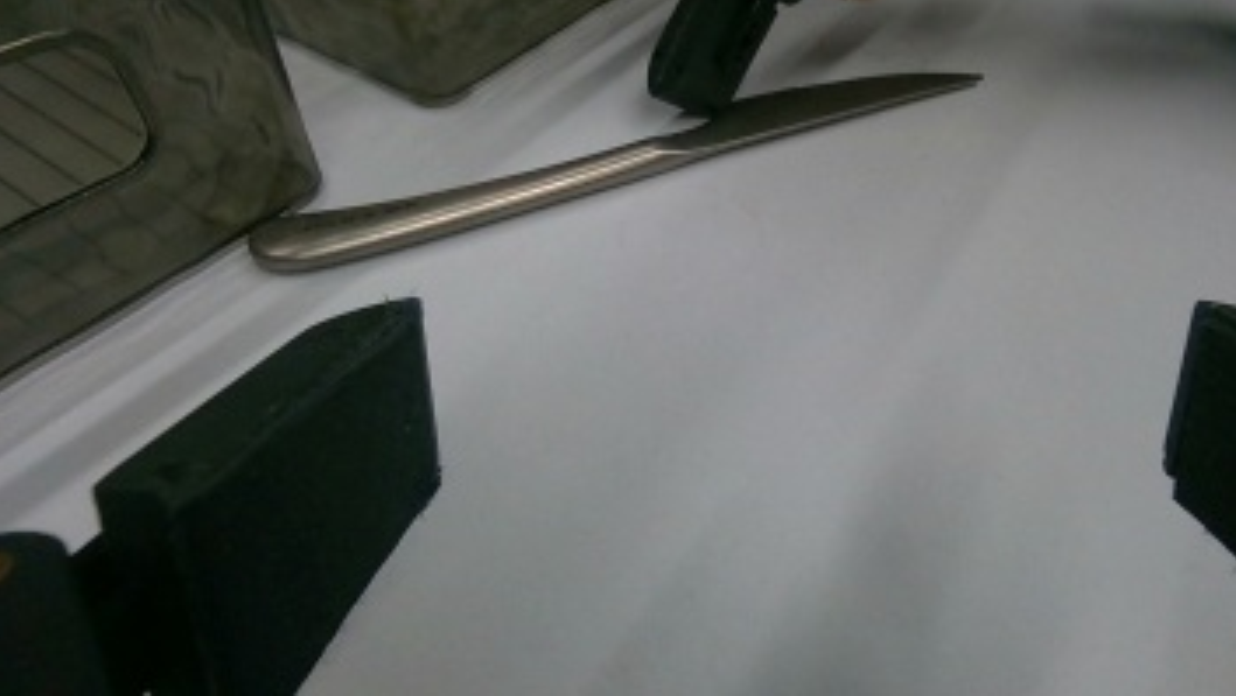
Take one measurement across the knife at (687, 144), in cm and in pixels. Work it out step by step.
True size ≈ 22.8 cm
Edge pixels: (252, 257), (960, 74)
Size in the image = √((960 - 252)² + (257 - 74)²) = 731 px
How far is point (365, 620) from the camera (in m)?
0.134
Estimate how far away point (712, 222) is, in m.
0.212
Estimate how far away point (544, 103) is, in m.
0.242
